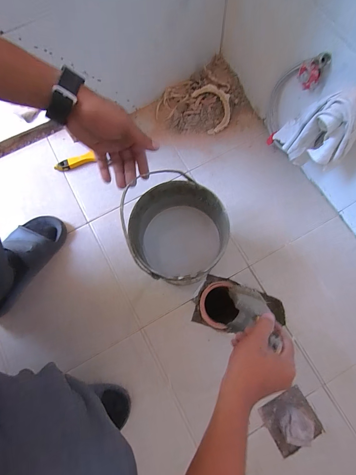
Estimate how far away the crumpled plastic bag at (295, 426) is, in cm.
49.7
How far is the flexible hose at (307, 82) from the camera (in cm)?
56.1
